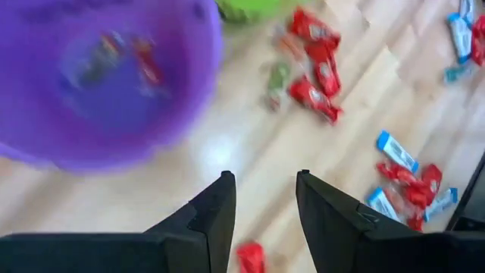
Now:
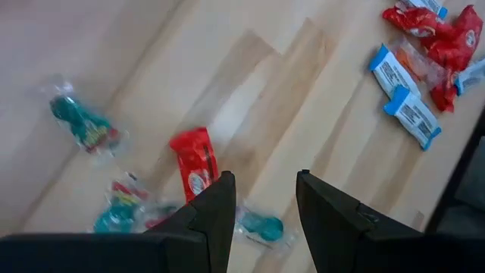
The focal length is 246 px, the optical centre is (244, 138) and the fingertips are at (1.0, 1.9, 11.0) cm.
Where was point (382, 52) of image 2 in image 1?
[377, 191]
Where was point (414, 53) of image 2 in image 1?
[396, 194]
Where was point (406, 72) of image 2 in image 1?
[390, 206]
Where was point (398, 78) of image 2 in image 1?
[385, 209]
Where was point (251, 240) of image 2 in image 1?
out of view
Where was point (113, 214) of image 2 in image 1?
out of view
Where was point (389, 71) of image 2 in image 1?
[380, 204]
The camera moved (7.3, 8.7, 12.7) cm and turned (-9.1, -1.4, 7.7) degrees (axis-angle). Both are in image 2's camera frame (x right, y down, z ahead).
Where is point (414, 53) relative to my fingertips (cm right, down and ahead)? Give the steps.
Same point in image 1: (396, 194)
Lens distortion: small
Corrected for the turn = (396, 194) rotated by (9.1, 1.4, -7.7) degrees = (405, 134)
Disparity in y = 134 − 53 = 81 px
Pixels from centre = 134 − 138 = -4 px
Depth = (focal length × move down − pixels from centre × move ahead) / disparity = (246 × 8.7 − (-4) × 12.7) / 81 = (2140.2 − (-50.8)) / 81 = 2191 / 81 = 27.0 cm
Right of the camera ≈ 18.9 cm
Down from the camera ≈ -9.5 cm
From the fingertips = (right, down, depth) − fingertips = (18.9, -9.5, 27.0) − (1.0, 1.9, 11.0) = (17.9, -11.4, 16.0) cm
Between the fingers? no
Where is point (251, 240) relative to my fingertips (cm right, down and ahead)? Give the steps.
Same point in image 1: out of view, so can't triangulate
Depth ≈ 23.6 cm
Right of the camera = (x − centre x) × depth / focal length = (251 − 244) × 23.6 / 246 = 0.7 cm
Down from the camera = (y − centre y) × depth / focal length = (240 − 138) × 23.6 / 246 = 9.8 cm
From the fingertips = (right, down, depth) − fingertips = (0.7, 9.8, 23.6) − (1.0, 1.9, 11.0) = (-0.3, 7.9, 12.6) cm
Between the fingers? no
